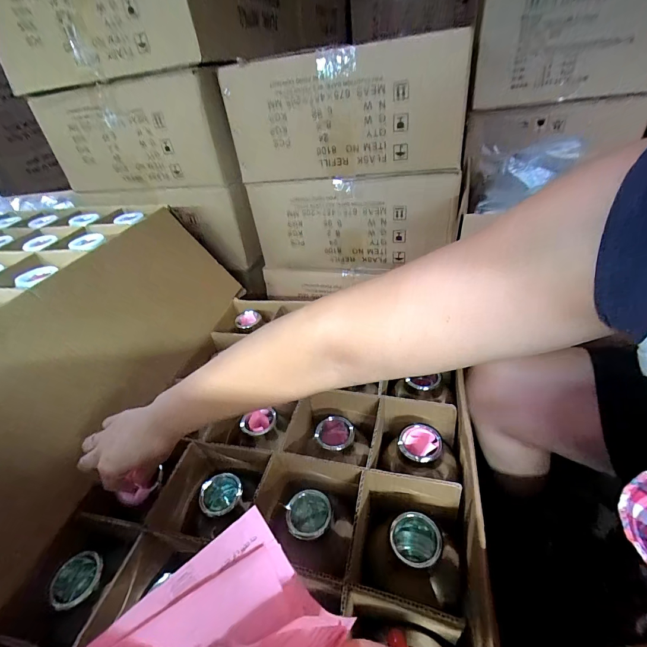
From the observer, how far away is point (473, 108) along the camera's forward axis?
967mm

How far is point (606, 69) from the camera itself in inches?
35.14

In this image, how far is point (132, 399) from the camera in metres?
0.526

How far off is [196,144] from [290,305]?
39.1 cm

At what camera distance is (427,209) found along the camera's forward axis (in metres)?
0.717

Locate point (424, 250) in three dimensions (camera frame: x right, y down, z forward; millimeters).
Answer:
(223, -161, 787)

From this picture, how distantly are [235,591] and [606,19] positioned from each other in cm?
128.5

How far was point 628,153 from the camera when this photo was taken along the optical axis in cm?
17.9

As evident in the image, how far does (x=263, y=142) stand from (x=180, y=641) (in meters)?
0.774

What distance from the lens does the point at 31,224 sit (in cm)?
77.7

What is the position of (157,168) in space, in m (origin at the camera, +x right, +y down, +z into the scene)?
(-0.376, -0.351, 0.811)

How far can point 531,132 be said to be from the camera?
103.2 centimetres

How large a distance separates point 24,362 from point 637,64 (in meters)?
1.422

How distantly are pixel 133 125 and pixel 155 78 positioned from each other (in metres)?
0.126

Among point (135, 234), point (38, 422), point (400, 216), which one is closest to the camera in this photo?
point (38, 422)

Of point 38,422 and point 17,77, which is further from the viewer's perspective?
point 17,77

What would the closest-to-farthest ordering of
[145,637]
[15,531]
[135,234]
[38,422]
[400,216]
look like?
[145,637]
[15,531]
[38,422]
[135,234]
[400,216]

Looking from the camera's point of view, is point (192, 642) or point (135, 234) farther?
point (135, 234)

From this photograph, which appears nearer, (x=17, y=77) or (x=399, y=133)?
(x=399, y=133)

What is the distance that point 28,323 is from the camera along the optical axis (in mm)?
467

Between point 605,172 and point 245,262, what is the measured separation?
824mm

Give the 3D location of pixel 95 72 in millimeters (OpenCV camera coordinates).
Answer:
(-454, -500, 711)

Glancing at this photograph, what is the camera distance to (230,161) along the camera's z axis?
0.770m
